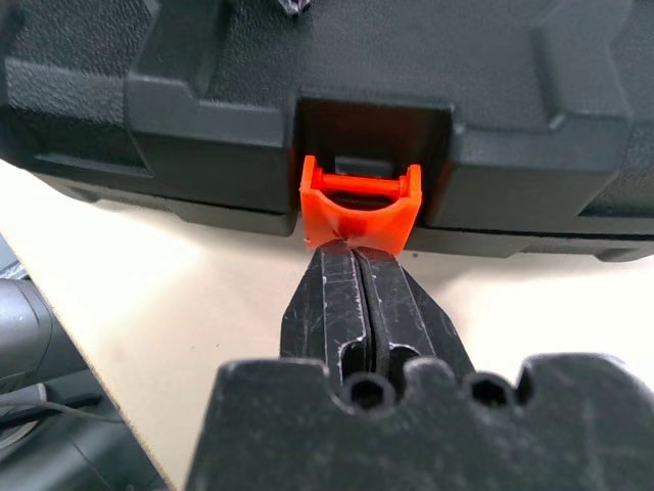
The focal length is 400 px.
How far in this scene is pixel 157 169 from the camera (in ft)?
0.31

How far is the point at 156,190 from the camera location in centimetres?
11.0

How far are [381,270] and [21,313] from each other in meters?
0.34

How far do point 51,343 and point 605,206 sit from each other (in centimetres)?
37.8

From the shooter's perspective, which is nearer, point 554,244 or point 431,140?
point 431,140

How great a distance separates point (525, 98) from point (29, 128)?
0.357ft

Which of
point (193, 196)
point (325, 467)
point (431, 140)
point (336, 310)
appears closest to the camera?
point (325, 467)

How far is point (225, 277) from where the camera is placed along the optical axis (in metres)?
0.13

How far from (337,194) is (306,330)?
0.121 feet

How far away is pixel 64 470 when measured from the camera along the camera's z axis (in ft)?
2.17

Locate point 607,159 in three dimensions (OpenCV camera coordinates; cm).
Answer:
(5.6, -1.7, 8.0)

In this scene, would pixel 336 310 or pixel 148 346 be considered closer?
pixel 336 310

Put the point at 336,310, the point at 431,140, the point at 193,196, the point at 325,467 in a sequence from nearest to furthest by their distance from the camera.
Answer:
1. the point at 325,467
2. the point at 336,310
3. the point at 431,140
4. the point at 193,196

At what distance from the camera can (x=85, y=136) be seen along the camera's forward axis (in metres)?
0.09

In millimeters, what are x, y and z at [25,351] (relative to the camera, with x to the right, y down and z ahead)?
(-225, 80, 302)

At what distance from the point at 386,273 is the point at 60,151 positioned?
0.08 meters

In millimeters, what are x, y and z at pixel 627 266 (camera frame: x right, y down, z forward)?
(100, 7, 134)

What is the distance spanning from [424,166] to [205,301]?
80mm

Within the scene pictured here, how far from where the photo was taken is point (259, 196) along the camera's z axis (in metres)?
0.10

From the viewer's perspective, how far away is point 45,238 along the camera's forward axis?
0.14 m

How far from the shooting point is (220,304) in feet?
0.43

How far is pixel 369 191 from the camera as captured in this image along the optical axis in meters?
0.09

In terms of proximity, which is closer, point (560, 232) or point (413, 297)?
point (413, 297)
